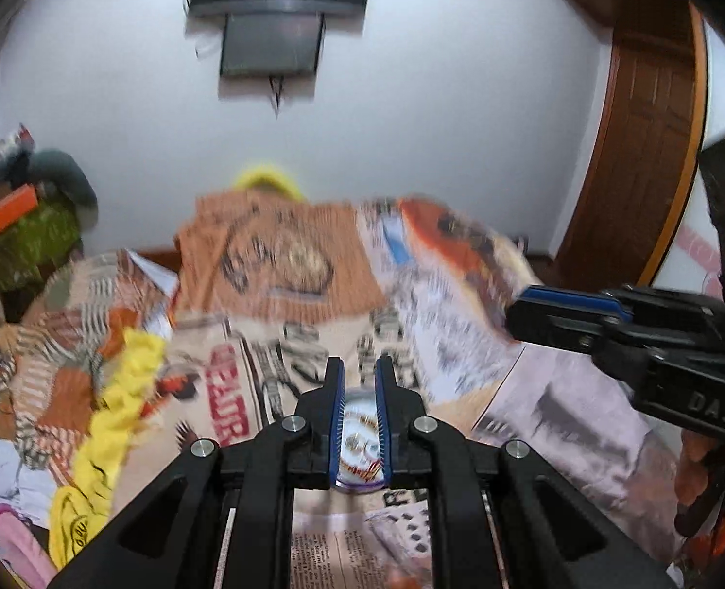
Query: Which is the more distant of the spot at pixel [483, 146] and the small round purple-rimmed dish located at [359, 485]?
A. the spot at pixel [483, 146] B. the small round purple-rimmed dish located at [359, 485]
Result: A. the spot at pixel [483, 146]
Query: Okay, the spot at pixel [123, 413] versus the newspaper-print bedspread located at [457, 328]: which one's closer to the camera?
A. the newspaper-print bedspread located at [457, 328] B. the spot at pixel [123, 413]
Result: B. the spot at pixel [123, 413]
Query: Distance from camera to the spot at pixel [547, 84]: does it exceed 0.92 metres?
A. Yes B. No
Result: A. Yes
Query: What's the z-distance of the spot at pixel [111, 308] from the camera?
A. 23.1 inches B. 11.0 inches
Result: A. 23.1 inches
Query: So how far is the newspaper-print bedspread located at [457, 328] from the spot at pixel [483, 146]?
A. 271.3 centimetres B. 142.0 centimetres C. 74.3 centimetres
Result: B. 142.0 centimetres
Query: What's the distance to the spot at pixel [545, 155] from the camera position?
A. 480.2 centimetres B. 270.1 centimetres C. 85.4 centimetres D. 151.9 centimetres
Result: D. 151.9 centimetres
